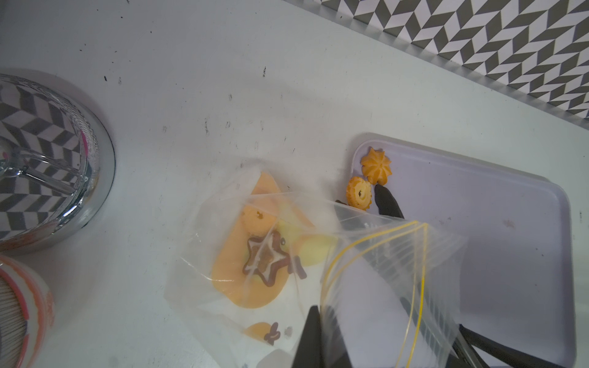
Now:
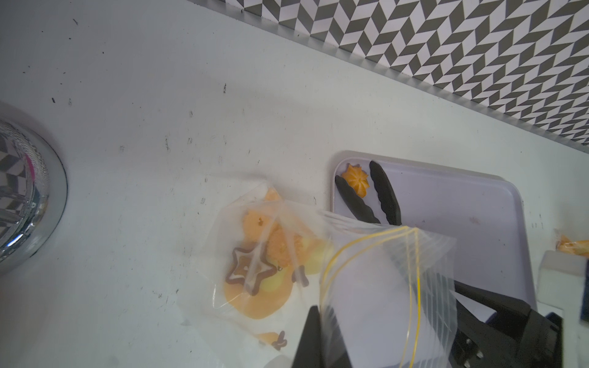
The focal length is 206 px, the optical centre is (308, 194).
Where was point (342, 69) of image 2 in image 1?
[385, 55]
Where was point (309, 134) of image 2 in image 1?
[346, 123]
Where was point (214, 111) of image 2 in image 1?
[252, 96]
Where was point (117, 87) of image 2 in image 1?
[162, 68]
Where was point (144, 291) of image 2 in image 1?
[181, 269]
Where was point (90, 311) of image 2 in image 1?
[132, 283]
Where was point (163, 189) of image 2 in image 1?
[200, 171]
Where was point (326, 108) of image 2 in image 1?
[366, 97]
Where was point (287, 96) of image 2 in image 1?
[326, 82]
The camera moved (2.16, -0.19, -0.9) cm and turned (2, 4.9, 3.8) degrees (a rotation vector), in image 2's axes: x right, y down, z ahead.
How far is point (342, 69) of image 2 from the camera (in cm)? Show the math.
Match in image 1: (385, 55)
Lens distortion: small, but non-square pixels can throw off triangulation
Depth by eye: about 35.3 cm
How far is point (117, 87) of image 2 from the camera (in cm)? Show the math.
Match in image 1: (162, 68)
Lens distortion: small, but non-square pixels can throw off triangulation
Depth by eye: about 24.0 cm
